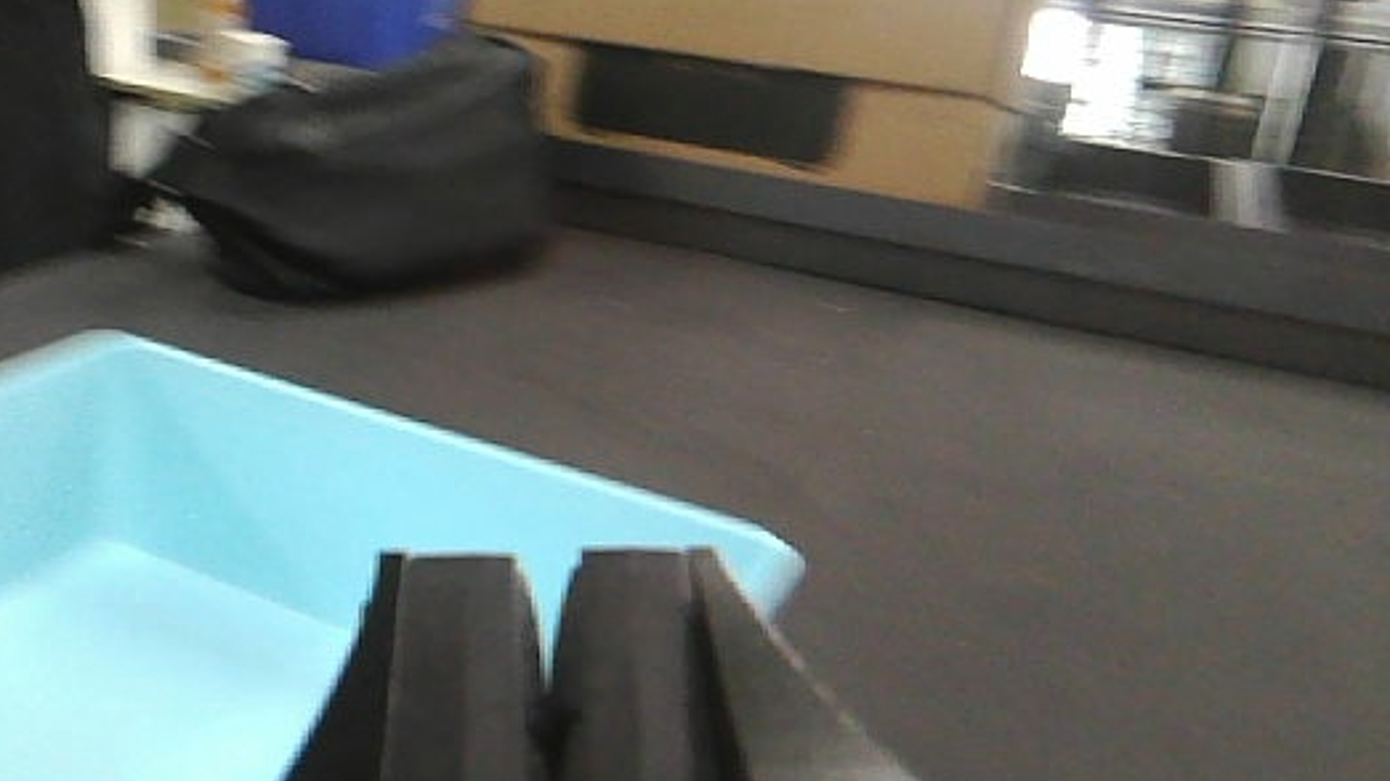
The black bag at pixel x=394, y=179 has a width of 14.0 centimetres.
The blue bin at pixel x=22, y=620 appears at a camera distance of 51.0 centimetres.
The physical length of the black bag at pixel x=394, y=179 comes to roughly 24.6 centimetres.
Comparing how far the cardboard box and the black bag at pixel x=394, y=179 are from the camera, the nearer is the black bag.
